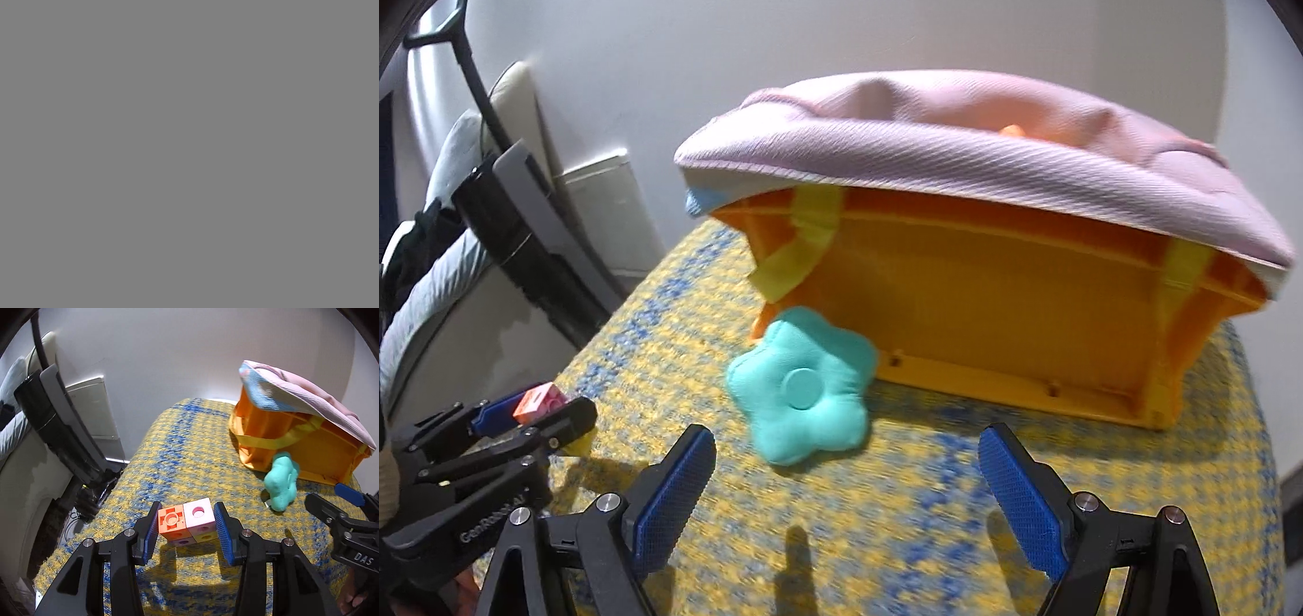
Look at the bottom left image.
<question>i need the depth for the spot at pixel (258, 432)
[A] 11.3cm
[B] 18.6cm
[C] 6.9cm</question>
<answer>B</answer>
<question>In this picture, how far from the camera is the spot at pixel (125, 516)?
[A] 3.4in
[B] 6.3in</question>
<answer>B</answer>
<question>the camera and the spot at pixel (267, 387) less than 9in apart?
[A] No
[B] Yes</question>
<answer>B</answer>
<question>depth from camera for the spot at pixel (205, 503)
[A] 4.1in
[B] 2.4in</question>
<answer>A</answer>
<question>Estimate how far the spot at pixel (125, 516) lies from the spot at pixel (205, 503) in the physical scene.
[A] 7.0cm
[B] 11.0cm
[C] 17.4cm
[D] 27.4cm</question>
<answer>B</answer>
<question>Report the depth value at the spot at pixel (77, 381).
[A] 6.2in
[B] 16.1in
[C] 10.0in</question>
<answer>B</answer>
